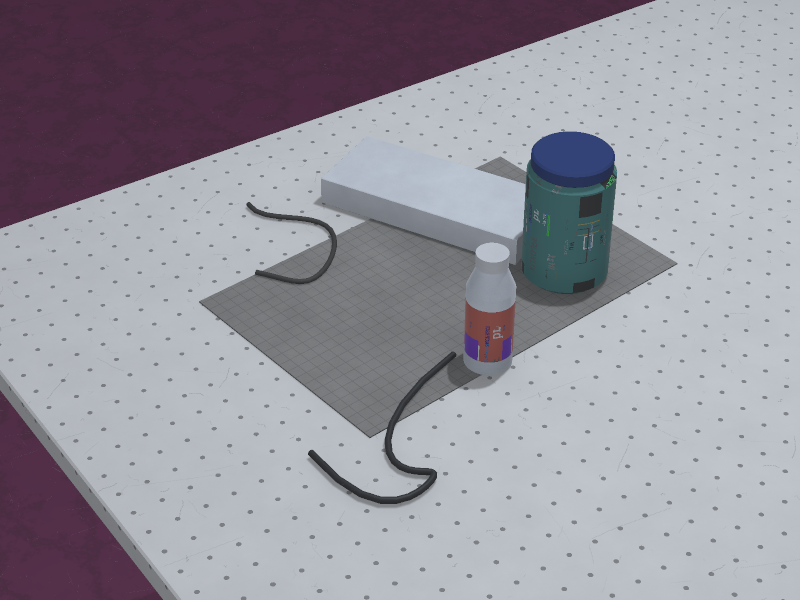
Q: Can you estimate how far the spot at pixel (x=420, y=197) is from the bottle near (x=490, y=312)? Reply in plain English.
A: Measured point to point, the bottle near (x=490, y=312) and the spot at pixel (x=420, y=197) are 25cm apart.
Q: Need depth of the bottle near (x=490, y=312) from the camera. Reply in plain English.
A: The distance from the camera to the bottle near (x=490, y=312) is 155cm.
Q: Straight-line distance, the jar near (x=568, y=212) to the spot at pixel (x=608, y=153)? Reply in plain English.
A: The vector from the jar near (x=568, y=212) to the spot at pixel (x=608, y=153) has a length of 7cm.
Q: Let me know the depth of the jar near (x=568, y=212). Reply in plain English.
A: In camera coordinates, the jar near (x=568, y=212) has a depth of 163cm.
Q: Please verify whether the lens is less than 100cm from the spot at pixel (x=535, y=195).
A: no
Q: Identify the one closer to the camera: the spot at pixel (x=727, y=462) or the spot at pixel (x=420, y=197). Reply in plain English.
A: Between the spot at pixel (x=727, y=462) and the spot at pixel (x=420, y=197), the lens is nearest to the spot at pixel (x=727, y=462).
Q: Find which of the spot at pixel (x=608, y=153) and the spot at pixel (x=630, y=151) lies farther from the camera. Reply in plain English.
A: Comparing the spot at pixel (x=608, y=153) with the spot at pixel (x=630, y=151), the object at greater depth is the spot at pixel (x=630, y=151).
